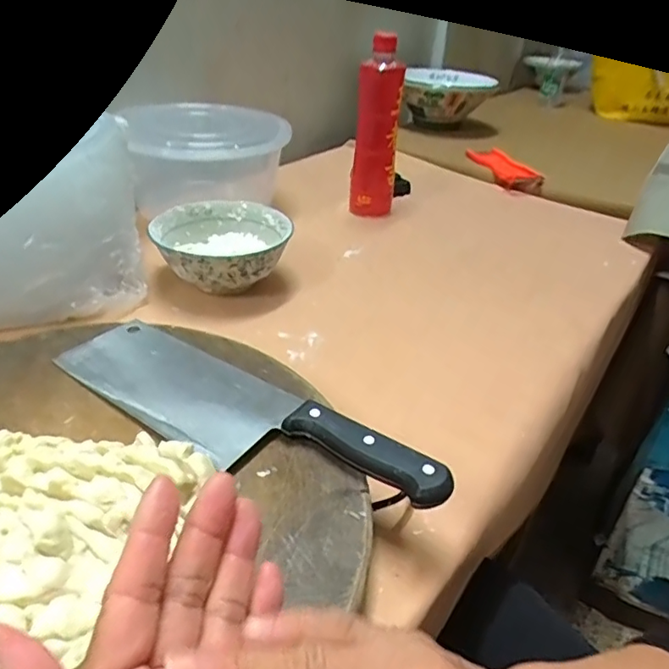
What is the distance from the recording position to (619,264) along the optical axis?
2.462 feet

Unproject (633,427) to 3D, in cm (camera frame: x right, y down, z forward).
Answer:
(50.8, 15.8, 95.3)

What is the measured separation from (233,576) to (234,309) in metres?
0.382

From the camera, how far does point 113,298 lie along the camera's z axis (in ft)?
1.726

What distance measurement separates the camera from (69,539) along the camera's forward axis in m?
0.252

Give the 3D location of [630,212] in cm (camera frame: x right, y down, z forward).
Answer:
(44.7, -18.4, 84.5)

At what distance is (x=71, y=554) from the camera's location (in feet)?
0.820

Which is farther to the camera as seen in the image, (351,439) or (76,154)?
(76,154)

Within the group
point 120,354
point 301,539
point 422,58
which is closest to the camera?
point 301,539

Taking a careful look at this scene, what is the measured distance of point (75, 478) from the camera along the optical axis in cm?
27.9

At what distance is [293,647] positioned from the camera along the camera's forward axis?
192mm

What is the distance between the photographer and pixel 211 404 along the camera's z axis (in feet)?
1.262

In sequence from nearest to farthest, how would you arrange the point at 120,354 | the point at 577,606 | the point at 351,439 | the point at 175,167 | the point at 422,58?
the point at 351,439
the point at 120,354
the point at 175,167
the point at 577,606
the point at 422,58

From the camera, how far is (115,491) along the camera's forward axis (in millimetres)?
273

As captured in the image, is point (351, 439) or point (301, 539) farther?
point (351, 439)

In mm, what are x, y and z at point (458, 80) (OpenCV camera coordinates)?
(262, -536, 1182)

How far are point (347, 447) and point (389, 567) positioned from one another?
7.6cm

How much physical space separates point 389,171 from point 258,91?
20.30 inches

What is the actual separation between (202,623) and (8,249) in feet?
1.268

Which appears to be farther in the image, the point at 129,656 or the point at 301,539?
the point at 301,539

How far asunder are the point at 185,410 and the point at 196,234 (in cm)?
32.5

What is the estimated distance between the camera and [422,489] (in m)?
0.315

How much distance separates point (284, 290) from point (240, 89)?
73.0 cm
